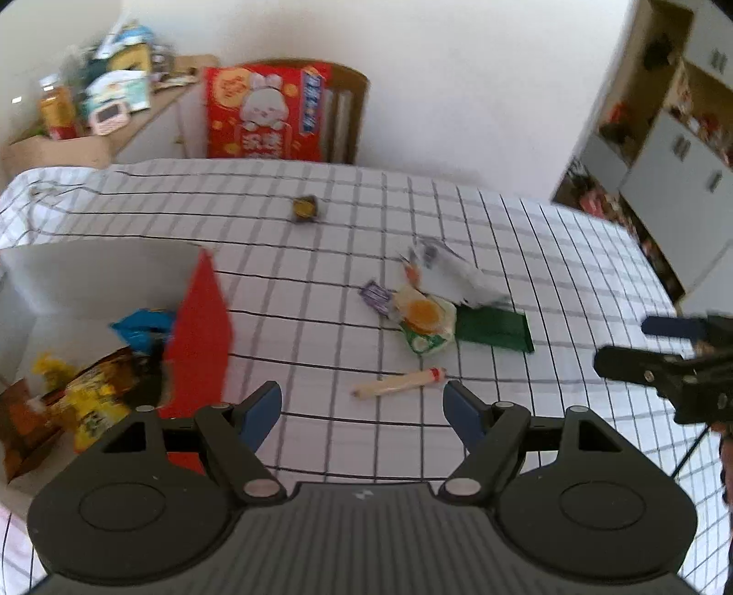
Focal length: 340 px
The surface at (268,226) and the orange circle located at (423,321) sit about twenty-two centimetres from each other.
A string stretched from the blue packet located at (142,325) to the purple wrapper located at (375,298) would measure twenty-two centimetres.
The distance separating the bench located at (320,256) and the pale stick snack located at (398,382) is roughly seventeen centimetres.
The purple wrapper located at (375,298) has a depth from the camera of thirty-four centimetres.
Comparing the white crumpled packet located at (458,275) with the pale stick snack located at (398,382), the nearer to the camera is the pale stick snack.
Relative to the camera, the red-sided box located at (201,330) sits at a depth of twenty-two centimetres.
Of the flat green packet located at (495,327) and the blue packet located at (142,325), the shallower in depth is the blue packet.
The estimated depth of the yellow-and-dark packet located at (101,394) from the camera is nineteen centimetres.
